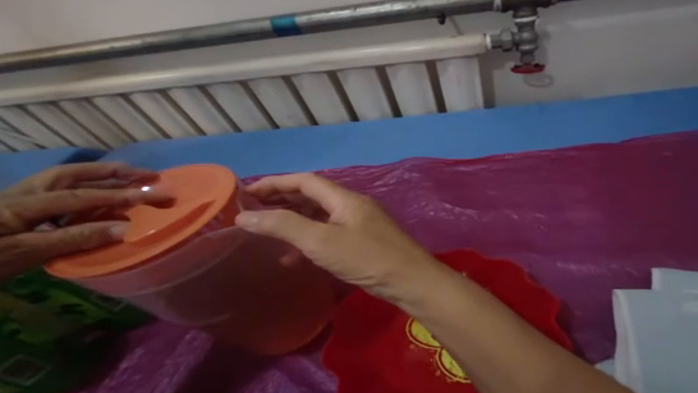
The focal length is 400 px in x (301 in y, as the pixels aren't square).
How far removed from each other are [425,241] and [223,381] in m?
0.250

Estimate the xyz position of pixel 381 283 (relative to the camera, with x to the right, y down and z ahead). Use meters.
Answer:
(0.019, 0.064, 0.228)

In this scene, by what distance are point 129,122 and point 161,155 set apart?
15.0 cm

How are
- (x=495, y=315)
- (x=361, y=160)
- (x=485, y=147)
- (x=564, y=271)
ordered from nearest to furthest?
1. (x=495, y=315)
2. (x=564, y=271)
3. (x=485, y=147)
4. (x=361, y=160)

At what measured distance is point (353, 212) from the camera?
25.3 centimetres

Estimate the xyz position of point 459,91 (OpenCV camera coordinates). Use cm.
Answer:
(18.8, -24.0, 65.9)

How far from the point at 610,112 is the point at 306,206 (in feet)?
1.732

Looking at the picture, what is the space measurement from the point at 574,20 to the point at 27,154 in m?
1.305

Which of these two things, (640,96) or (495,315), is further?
(640,96)

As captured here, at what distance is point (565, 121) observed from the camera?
0.561 m

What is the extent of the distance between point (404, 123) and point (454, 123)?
9.4 cm

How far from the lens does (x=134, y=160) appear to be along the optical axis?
92.6 cm

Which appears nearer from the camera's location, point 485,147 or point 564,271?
point 564,271

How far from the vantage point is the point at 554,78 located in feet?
2.135

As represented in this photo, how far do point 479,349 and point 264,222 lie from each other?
151 mm

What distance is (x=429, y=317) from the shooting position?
0.735 ft

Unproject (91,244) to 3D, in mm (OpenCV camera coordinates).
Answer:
(-150, 37, 282)

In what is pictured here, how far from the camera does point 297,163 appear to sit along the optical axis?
0.679 meters

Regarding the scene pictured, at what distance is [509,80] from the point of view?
679 mm

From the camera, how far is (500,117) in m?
0.639

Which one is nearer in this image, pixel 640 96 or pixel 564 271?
pixel 564 271

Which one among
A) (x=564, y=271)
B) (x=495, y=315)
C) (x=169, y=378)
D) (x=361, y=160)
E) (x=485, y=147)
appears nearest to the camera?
(x=495, y=315)

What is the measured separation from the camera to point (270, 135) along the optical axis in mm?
840
